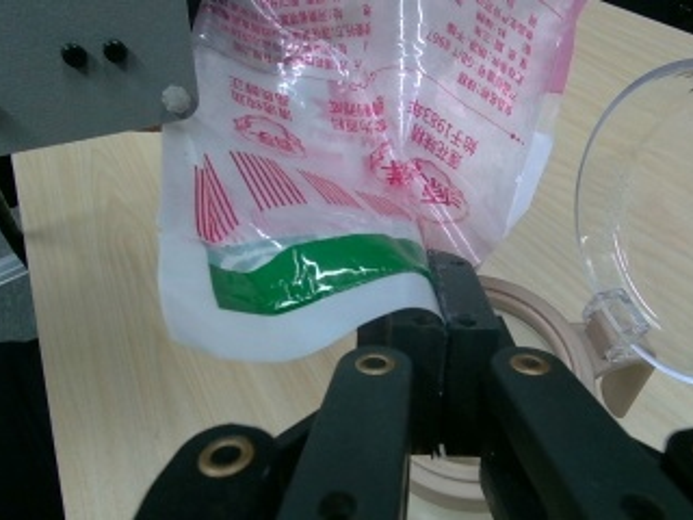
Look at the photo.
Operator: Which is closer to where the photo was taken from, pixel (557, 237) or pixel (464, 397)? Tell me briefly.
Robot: That's pixel (464, 397).
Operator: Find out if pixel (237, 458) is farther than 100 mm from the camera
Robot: No.
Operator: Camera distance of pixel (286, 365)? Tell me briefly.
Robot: It's roughly 271 mm from the lens.
